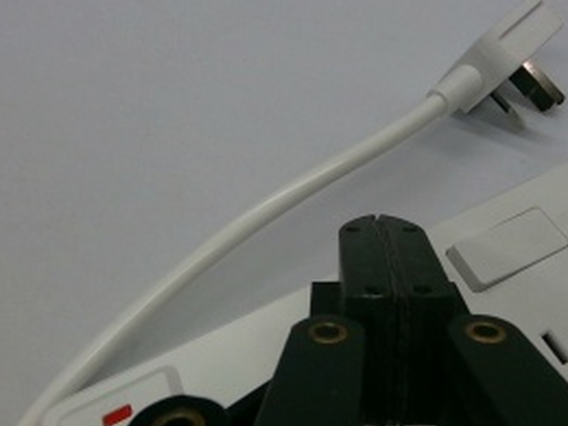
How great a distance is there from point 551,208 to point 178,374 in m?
0.105

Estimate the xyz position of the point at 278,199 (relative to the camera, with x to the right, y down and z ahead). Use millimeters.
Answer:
(-1, -4, 140)

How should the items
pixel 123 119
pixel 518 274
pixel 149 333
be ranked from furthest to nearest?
pixel 123 119
pixel 149 333
pixel 518 274

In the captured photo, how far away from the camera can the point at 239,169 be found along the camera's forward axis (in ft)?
0.593

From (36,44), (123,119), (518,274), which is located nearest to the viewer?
(518,274)

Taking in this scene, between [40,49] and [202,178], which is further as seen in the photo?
[40,49]

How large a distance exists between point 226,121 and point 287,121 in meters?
0.025

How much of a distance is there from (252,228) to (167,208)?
4.9cm

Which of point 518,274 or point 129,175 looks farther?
point 129,175

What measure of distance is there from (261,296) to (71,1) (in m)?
0.212

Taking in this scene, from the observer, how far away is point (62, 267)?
0.557 feet

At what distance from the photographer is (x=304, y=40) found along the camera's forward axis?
0.714 feet

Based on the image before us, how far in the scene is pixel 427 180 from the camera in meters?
0.163

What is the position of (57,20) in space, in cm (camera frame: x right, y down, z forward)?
(-11.5, -9.9, 26.0)

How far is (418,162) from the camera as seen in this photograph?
0.168m

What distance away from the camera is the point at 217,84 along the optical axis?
21.0 cm

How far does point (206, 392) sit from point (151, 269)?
0.061 meters

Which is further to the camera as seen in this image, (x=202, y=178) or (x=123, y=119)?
(x=123, y=119)

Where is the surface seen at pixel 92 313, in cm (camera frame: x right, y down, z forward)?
(-6.0, 3.2, 15.7)

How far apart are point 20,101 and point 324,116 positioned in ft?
0.454

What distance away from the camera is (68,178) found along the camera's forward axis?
0.635ft

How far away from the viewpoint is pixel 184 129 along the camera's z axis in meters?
0.197

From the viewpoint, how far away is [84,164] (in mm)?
196
